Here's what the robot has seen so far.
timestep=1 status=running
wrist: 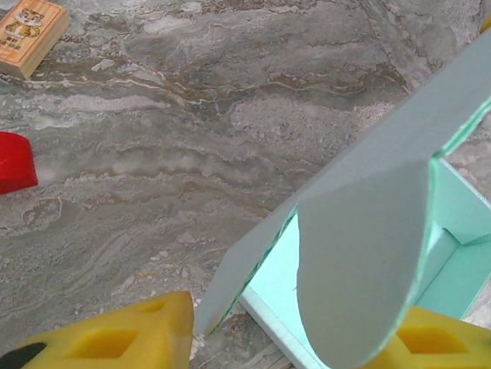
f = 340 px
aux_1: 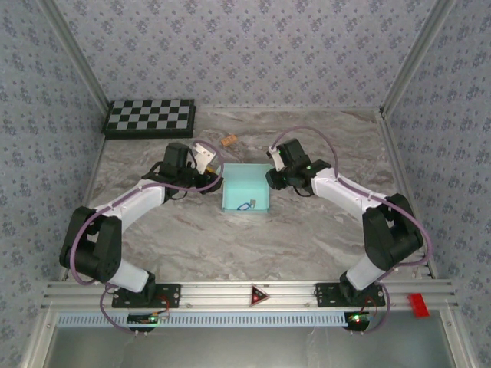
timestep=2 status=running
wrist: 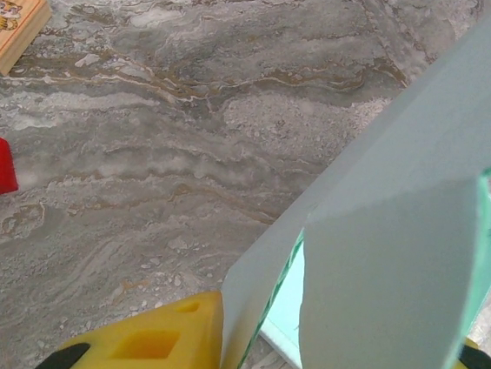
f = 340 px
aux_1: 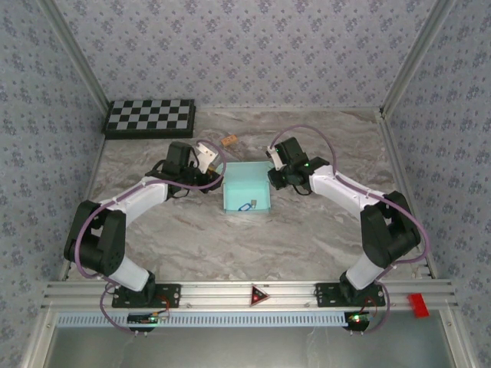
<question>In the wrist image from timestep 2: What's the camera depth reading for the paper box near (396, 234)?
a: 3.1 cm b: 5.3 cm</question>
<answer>b</answer>
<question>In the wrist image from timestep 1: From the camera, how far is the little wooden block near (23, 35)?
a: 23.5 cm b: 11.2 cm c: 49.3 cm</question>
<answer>a</answer>
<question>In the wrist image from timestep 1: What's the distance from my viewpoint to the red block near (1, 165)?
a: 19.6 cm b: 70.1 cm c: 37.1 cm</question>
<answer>a</answer>
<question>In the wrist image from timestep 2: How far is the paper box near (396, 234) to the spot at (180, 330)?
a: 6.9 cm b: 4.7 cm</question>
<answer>b</answer>
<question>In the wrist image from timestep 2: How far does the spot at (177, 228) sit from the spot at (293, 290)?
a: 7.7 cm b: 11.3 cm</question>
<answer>a</answer>
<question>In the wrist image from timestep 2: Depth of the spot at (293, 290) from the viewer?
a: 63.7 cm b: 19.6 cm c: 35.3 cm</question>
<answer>b</answer>
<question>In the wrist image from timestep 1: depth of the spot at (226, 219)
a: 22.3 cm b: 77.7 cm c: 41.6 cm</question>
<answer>a</answer>
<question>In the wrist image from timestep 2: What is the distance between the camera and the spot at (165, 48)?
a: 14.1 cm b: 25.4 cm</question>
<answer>b</answer>
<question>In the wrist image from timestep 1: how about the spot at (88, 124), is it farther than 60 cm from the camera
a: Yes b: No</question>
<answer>b</answer>
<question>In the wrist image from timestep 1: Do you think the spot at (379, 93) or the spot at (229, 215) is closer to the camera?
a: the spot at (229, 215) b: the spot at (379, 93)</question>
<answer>a</answer>
